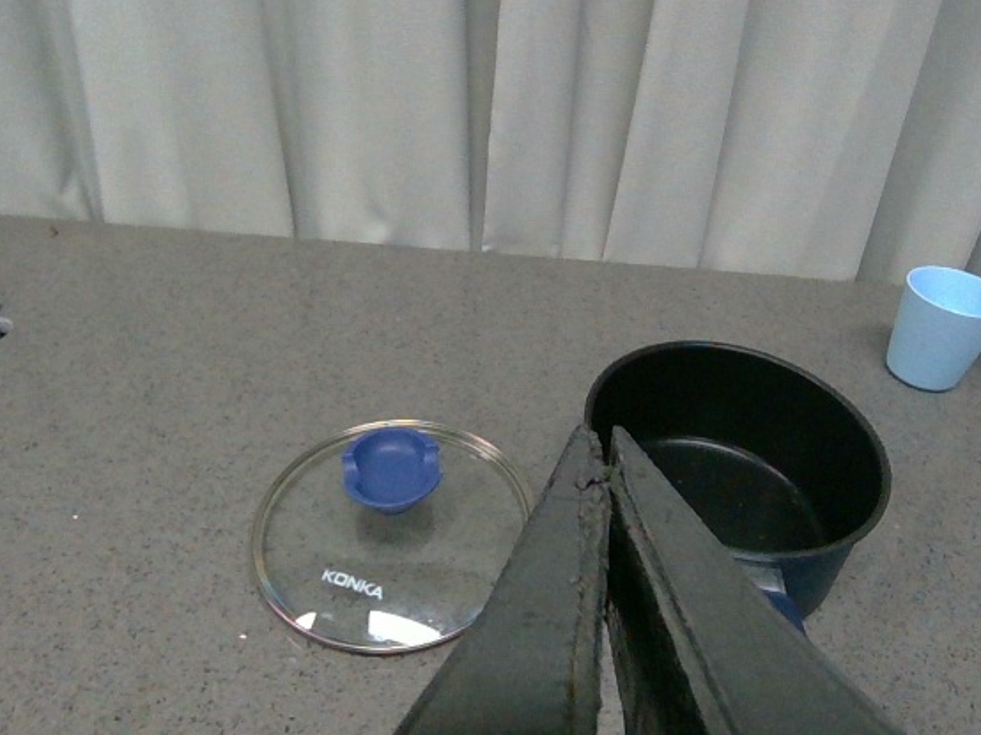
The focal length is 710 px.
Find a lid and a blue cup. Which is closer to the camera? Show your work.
Lid: pixel (362, 576), depth ≈ 39.7 cm
Blue cup: pixel (934, 358), depth ≈ 56.1 cm
Compare the depths: 39.7 < 56.1
Answer: lid
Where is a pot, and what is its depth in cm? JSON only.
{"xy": [780, 464], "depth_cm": 47.6}
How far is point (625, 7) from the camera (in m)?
0.600
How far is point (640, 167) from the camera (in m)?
0.657
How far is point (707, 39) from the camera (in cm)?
58.8
